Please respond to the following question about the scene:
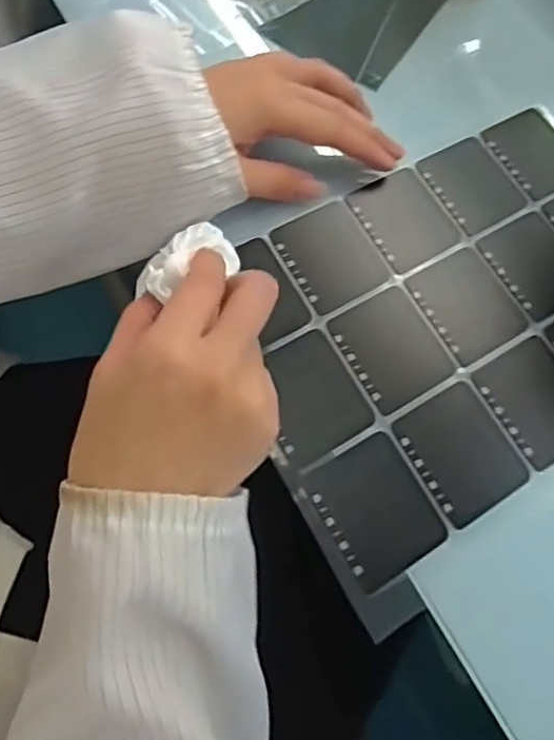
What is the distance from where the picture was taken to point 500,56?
512 millimetres

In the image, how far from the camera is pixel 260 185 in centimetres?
32.2

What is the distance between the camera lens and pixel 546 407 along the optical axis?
1.135 ft

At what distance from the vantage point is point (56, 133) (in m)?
0.280

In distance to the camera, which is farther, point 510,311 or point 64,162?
point 510,311

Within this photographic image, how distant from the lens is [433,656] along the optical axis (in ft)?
3.619

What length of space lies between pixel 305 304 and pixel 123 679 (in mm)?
183

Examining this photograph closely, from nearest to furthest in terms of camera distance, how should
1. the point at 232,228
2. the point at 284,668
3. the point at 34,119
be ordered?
the point at 34,119, the point at 232,228, the point at 284,668

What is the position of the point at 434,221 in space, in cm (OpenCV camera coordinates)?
(9.2, -8.9, 36.3)

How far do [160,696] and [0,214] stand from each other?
21.4 cm

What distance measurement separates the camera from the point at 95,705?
0.247 meters

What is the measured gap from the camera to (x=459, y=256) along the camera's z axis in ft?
1.177

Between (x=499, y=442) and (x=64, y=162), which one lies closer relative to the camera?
(x=64, y=162)

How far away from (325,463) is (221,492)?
68mm

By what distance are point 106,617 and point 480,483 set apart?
184mm

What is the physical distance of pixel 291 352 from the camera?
0.326m

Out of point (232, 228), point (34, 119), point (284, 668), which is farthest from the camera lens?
point (284, 668)

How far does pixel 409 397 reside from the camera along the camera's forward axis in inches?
13.10

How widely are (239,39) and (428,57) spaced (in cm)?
22.4

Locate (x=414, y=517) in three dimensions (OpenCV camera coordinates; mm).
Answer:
(63, 64, 319)

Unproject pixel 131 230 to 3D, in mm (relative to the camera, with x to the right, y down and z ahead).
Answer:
(-76, -74, 310)

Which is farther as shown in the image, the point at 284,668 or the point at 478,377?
the point at 284,668

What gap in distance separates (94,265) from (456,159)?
277 millimetres
